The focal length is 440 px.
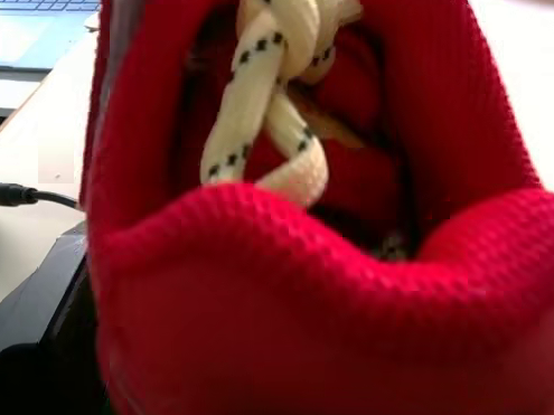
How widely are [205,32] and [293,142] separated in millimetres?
18

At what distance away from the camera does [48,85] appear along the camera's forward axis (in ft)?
0.806

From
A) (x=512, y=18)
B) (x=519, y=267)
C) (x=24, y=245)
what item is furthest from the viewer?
(x=512, y=18)

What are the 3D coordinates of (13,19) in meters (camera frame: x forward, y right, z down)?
(0.455, -0.283, -0.203)

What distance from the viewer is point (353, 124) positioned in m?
0.062

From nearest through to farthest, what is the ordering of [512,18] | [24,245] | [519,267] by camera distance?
[519,267], [24,245], [512,18]

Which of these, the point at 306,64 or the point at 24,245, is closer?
the point at 306,64

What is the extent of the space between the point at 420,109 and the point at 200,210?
0.105ft

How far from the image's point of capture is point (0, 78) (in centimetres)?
38.8

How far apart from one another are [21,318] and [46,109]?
206 mm

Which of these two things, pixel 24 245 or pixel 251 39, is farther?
pixel 24 245

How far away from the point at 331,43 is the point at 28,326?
0.182 feet

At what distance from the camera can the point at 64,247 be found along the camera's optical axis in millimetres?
69

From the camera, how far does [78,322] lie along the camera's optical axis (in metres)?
0.062

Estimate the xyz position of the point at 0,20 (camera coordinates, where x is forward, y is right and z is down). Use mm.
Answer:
(454, -297, -202)

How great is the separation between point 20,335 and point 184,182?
0.099ft

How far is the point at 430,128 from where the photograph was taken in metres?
0.058

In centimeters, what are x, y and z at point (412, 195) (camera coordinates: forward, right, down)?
(6.4, 1.9, -0.2)

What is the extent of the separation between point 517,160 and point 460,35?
0.055 feet

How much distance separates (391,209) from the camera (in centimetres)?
6.3

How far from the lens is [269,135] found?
0.053m

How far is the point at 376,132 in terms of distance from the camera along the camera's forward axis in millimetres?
64
